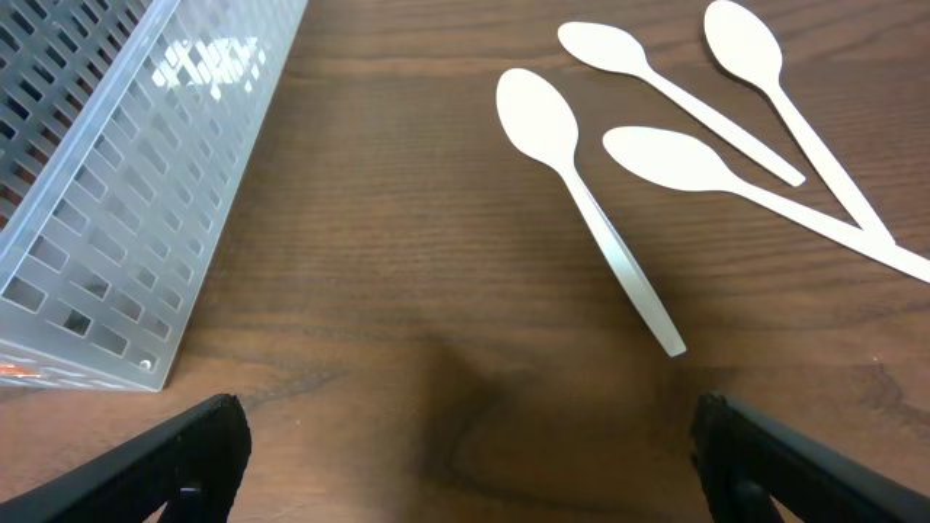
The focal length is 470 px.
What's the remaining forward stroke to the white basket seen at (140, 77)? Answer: ~11.6 cm
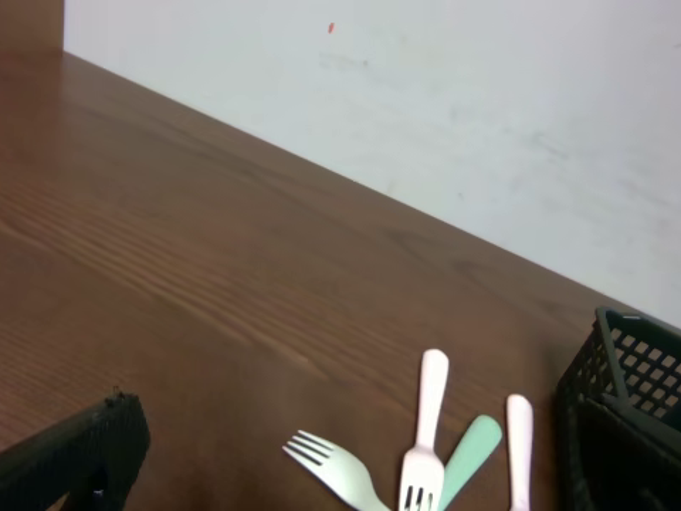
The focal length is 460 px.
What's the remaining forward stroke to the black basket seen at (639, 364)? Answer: ~23.0 cm
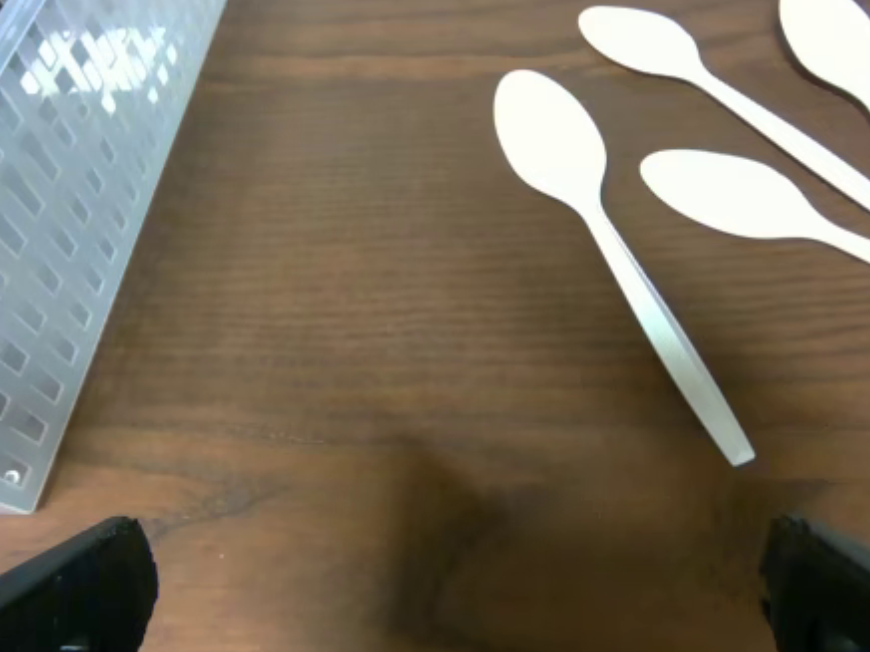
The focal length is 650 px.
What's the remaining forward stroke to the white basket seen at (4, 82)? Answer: ~11.6 cm
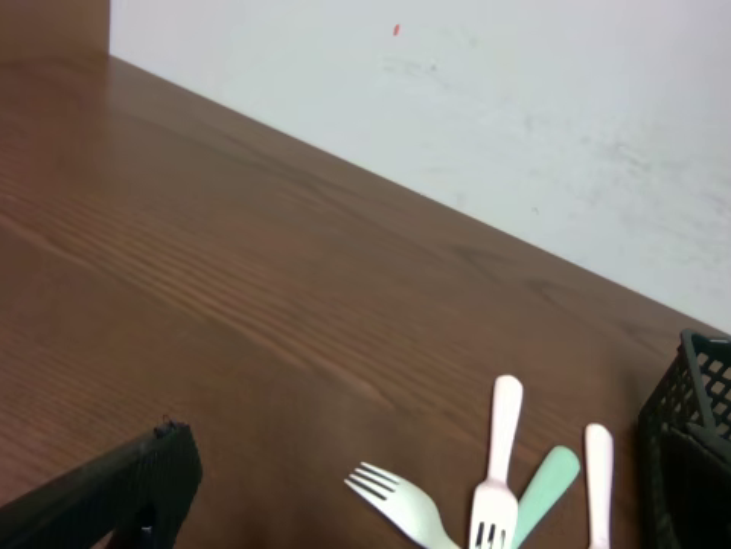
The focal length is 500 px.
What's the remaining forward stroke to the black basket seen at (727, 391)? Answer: ~23.0 cm
